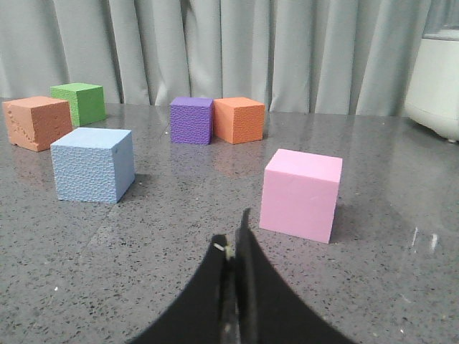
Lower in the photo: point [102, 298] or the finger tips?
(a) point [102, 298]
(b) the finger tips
a
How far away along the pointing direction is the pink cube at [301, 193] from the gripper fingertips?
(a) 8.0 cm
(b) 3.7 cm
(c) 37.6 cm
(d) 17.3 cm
d
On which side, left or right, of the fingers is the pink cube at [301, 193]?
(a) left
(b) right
b
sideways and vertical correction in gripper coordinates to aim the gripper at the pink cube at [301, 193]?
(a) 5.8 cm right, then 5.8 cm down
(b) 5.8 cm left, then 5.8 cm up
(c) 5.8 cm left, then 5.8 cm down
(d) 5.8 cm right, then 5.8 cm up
a
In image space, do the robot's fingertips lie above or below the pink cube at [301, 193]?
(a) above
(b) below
b
